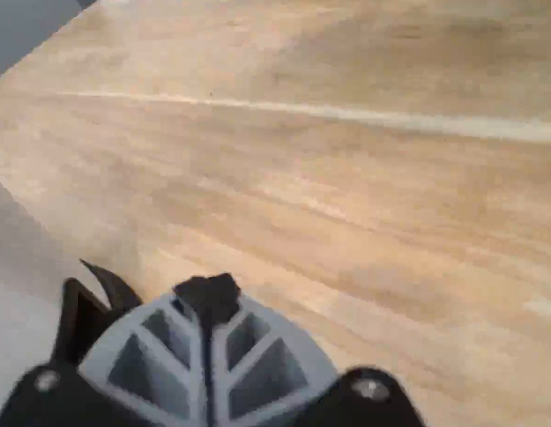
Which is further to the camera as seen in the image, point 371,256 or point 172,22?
point 172,22

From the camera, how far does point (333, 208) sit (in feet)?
0.635

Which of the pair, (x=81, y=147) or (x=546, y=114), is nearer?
(x=546, y=114)

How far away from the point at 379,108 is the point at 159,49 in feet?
0.946

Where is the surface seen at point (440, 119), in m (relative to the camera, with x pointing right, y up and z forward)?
(0.075, 0.041, 0.206)

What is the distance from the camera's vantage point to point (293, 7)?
36.5 centimetres

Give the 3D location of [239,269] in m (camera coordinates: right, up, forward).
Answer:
(-0.014, -0.024, 0.191)

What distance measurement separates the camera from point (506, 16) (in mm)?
238

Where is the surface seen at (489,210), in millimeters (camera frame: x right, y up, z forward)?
(76, 0, 164)

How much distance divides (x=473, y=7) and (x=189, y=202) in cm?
19.9

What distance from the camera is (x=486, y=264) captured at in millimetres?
151

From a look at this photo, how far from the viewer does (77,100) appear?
430 millimetres

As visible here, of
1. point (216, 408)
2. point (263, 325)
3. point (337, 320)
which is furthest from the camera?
point (337, 320)

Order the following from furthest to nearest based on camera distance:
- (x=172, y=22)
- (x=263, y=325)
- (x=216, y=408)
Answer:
(x=172, y=22) → (x=263, y=325) → (x=216, y=408)

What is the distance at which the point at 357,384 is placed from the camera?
0.079 meters

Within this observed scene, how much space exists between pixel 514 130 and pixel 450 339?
9.4 cm

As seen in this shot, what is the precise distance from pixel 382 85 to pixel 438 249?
11.1 cm

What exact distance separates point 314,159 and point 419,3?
0.488 feet

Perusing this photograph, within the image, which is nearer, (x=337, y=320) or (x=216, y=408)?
(x=216, y=408)

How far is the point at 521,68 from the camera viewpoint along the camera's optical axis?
20.7 centimetres

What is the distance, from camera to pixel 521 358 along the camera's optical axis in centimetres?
12.8

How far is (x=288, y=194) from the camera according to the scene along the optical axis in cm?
21.1

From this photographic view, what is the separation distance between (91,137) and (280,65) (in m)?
0.166
